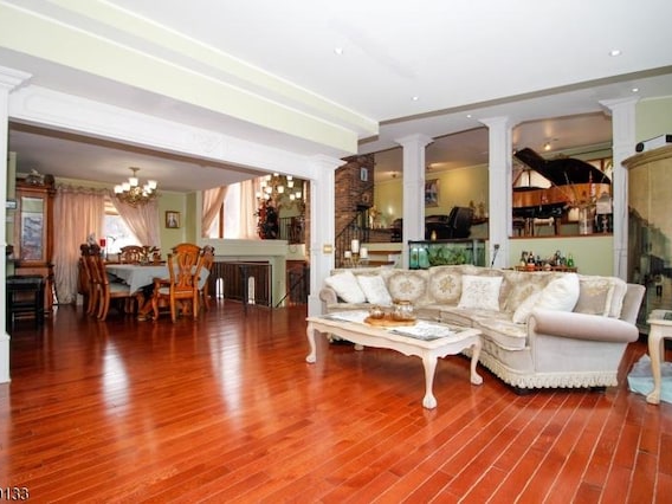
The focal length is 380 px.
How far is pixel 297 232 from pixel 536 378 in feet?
28.5

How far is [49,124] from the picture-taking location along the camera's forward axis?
365 centimetres

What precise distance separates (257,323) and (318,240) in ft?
5.47

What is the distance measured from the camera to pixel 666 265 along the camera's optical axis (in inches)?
168

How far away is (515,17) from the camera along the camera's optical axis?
10.9 feet

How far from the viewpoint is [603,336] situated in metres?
2.84

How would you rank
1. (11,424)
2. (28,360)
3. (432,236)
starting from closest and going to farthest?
(11,424), (28,360), (432,236)

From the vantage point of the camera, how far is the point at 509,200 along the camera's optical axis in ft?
20.4

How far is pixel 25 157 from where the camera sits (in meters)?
6.80

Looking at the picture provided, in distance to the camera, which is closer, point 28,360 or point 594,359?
point 594,359

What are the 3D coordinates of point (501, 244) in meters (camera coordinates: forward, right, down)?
(6.15, 2.67, -0.12)

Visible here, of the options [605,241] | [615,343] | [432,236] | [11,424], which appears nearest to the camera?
[11,424]

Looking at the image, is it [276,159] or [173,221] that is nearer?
[276,159]

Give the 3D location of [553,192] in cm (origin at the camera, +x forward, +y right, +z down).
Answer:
(713, 409, -112)

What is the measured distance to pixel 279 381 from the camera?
3.19 metres

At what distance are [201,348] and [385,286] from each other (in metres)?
2.35

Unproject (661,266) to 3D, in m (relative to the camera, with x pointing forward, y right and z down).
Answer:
(4.32, 3.73, 0.17)

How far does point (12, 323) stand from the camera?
5.67 meters

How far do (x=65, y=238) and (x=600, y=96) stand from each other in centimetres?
1000

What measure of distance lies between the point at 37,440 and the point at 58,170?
23.8 feet

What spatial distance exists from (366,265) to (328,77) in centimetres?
440

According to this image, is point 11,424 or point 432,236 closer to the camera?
point 11,424

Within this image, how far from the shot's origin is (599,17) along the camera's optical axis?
330cm
